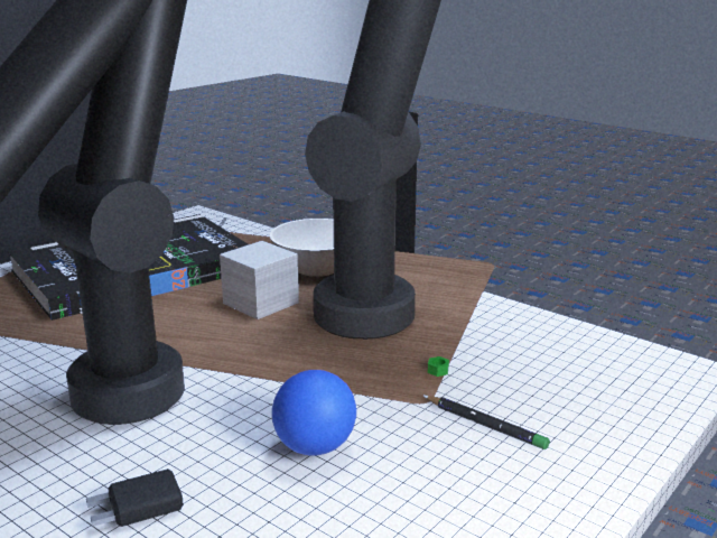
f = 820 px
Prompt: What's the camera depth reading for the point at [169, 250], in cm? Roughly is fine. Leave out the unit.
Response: 100

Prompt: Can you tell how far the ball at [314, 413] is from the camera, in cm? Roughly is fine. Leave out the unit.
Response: 62

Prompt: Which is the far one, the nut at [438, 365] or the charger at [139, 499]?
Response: nut

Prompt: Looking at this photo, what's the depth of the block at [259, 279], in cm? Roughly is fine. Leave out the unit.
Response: 87

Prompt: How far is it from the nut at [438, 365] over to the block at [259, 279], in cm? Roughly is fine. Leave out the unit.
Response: 22

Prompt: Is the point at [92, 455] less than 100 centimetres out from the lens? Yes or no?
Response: Yes

